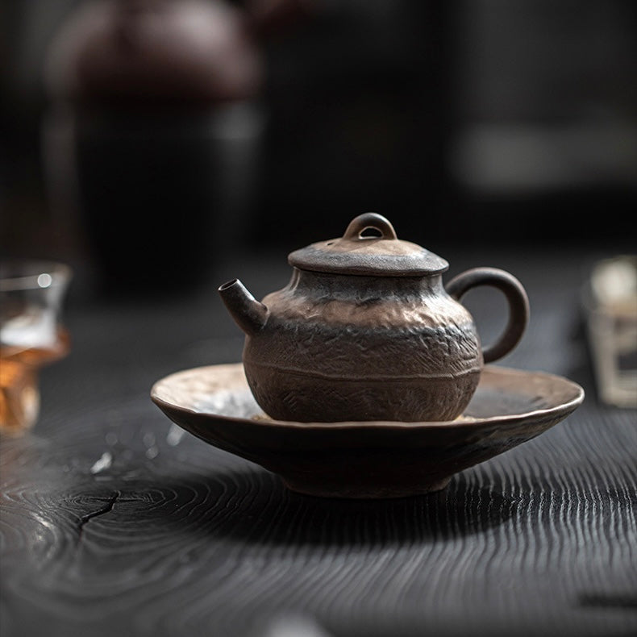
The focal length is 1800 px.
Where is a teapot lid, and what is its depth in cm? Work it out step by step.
Pixel: (368, 252)
Edges: (294, 251), (447, 264)
Size in pixels = √((447 − 294)² + (264 − 251)²) = 154 px
True size ≈ 6.1 cm
Depth = focal length × true size / size in pixels = 1800 × 6.1 / 154 = 71.3 cm
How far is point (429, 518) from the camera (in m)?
0.70
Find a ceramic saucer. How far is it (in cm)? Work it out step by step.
Pixel: (367, 441)
Edges: (160, 409), (567, 415)
Size in pixels = √((567 − 160)² + (415 − 409)²) = 407 px
True size ≈ 15.6 cm
Depth = focal length × true size / size in pixels = 1800 × 15.6 / 407 = 69.0 cm
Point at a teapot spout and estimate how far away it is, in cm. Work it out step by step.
Pixel: (243, 306)
Edges: (225, 283), (260, 329)
Size in pixels = √((260 − 225)² + (329 − 283)²) = 58 px
True size ≈ 2.3 cm
Depth = focal length × true size / size in pixels = 1800 × 2.3 / 58 = 71.4 cm
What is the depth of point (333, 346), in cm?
69.4
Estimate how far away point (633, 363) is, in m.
0.95
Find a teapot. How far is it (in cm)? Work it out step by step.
Pixel: (368, 331)
Edges: (245, 341), (528, 317)
Size in pixels = √((528 − 245)² + (341 − 317)²) = 284 px
True size ≈ 11.1 cm
Depth = focal length × true size / size in pixels = 1800 × 11.1 / 284 = 70.4 cm
